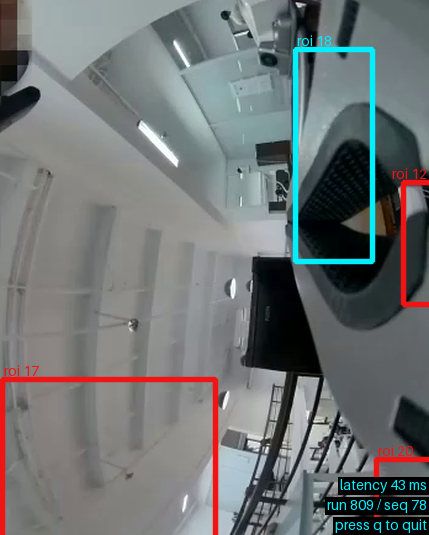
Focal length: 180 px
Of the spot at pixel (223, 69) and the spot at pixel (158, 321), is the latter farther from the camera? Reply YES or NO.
YES
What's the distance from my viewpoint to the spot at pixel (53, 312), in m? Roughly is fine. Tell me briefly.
2.0 m from the camera.
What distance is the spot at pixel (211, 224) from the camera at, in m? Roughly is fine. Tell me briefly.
Roughly 3.4 m from the viewpoint.
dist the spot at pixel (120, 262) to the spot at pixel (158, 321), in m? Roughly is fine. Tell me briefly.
1.9 m or so.
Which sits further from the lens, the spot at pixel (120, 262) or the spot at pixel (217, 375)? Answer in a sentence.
The spot at pixel (217, 375) is more distant.
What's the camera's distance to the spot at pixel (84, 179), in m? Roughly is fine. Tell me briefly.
1.7 m, roughly.
